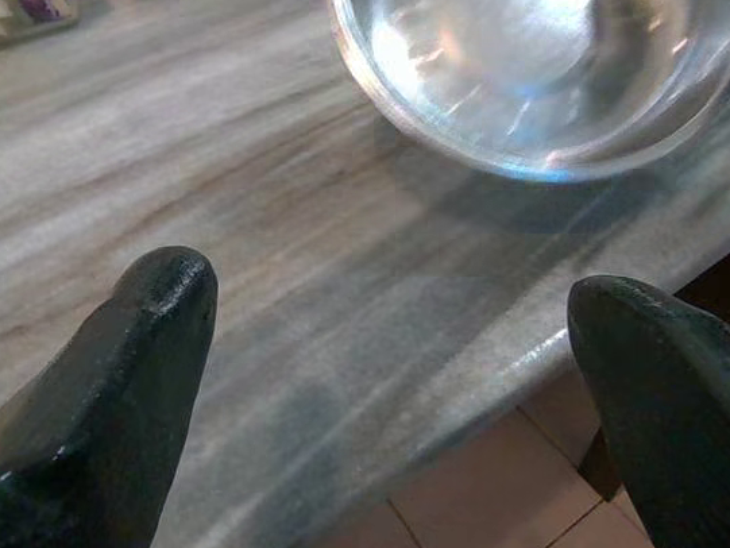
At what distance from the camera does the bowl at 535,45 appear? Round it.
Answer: approximately 21 cm
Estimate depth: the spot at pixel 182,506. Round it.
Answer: approximately 13 cm
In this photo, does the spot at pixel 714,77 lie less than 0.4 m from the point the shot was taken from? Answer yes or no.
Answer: yes
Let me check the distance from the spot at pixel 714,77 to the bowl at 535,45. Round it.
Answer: approximately 7 cm
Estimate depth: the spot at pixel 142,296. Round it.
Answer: approximately 8 cm
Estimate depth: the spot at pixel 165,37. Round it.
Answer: approximately 35 cm
